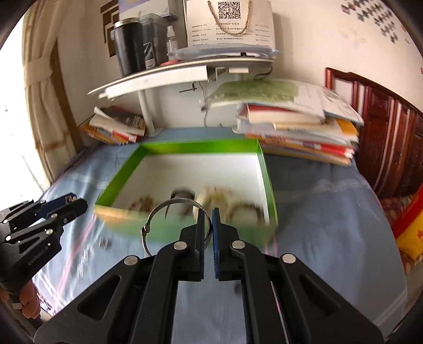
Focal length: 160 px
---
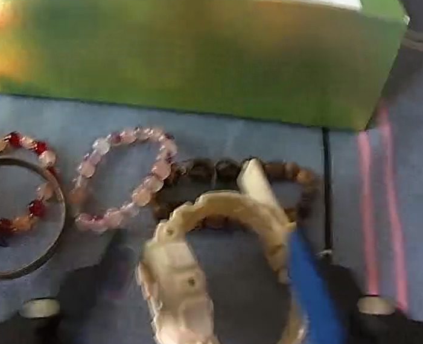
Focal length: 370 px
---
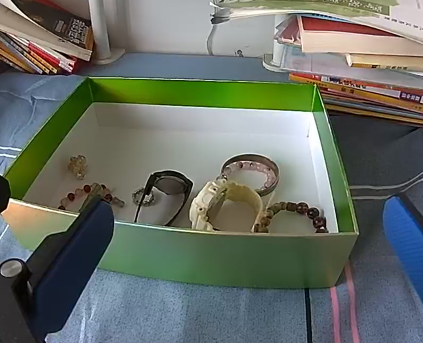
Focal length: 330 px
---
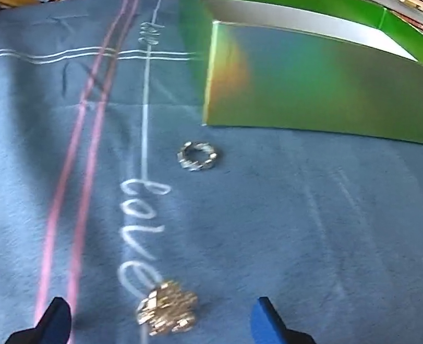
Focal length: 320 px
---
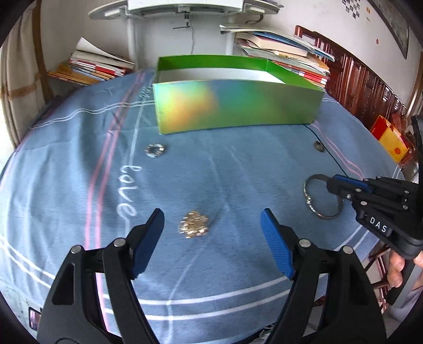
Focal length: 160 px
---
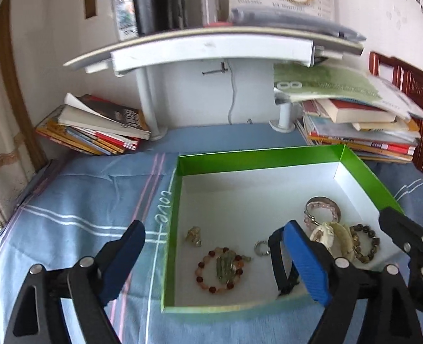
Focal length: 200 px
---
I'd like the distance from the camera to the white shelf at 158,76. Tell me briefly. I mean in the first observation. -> The white shelf at 158,76 sits about 10.4 inches away.
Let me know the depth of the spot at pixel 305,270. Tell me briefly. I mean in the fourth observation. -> Roughly 5.8 inches.
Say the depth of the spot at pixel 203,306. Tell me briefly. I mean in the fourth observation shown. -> Depth: 5.0 inches.
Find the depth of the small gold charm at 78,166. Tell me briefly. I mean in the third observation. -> Maybe 13.2 inches.
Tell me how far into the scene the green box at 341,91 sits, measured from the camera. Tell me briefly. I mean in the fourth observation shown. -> Looks like 8.0 inches.
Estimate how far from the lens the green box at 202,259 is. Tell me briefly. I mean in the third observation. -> The depth is 8.7 inches.
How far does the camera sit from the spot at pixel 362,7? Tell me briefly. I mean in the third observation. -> It's 11.2 inches away.
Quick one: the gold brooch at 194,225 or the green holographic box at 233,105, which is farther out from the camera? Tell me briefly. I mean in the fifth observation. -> I'd go with the green holographic box.
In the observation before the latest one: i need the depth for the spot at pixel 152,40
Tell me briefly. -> It's about 17.3 inches away.
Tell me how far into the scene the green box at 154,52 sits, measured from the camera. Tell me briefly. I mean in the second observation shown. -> About 6.5 inches from the camera.
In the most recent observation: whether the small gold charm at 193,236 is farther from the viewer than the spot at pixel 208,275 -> Yes.
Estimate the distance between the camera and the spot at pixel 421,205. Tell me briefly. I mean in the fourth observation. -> The spot at pixel 421,205 sits about 7.6 inches away.
